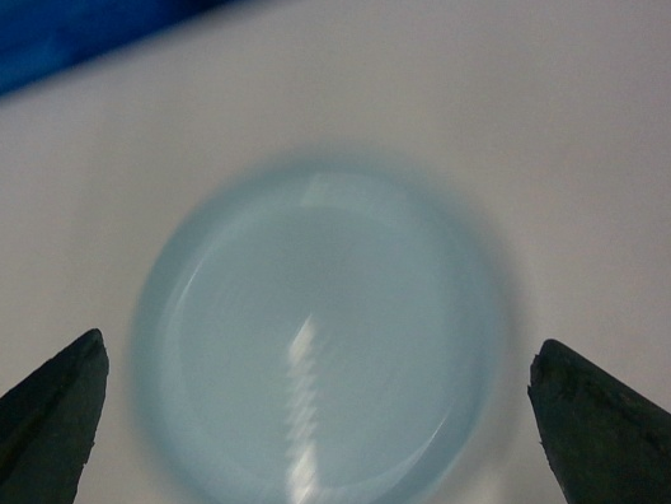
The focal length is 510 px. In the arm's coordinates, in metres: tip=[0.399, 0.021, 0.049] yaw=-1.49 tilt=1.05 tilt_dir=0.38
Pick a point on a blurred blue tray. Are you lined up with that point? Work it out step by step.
Blurred blue tray: at (23, 1)
Spot straight below the gripper: (444, 419)
Offset right in the picture ≈ -0.285 m
Offset up in the picture ≈ 0.326 m
Picture right, in the arm's axes = (cos(yaw), sin(yaw)) = (cos(-1.49), sin(-1.49)) = (0.081, -0.997)
Picture up, in the arm's axes = (-sin(yaw), cos(yaw)) = (0.997, 0.081)
Move = offset right × picture right + offset up × picture up = -0.285 × (0.081, -0.997) + 0.326 × (0.997, 0.081) = (0.302, 0.311) m
New position = tip + move = (0.399, 0.021) + (0.302, 0.311) = (0.701, 0.332) m
Distance to move = √(0.302² + 0.311²) = 0.434 m
Lined up (within 0.02 m)? 0.434 ≥ 0.02, so no
